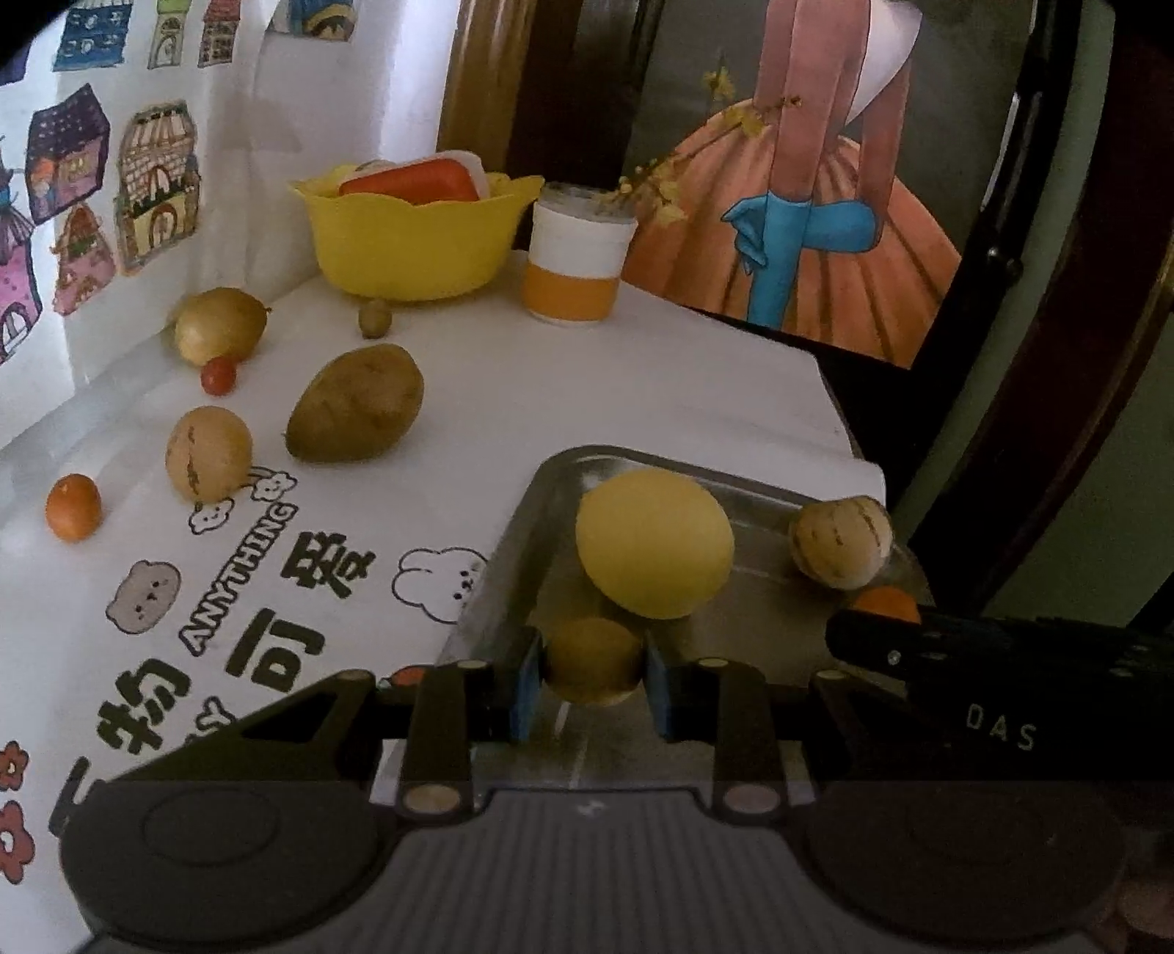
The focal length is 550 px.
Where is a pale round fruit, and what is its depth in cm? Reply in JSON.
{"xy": [654, 538], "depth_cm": 19.1}
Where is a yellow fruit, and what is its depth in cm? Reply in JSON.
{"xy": [593, 657], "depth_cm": 13.8}
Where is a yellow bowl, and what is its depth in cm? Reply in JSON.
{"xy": [381, 246], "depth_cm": 33.6}
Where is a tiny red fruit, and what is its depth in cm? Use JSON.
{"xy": [218, 376], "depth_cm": 26.3}
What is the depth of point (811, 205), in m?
0.675
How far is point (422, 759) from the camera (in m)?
0.070
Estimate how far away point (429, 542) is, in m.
0.226
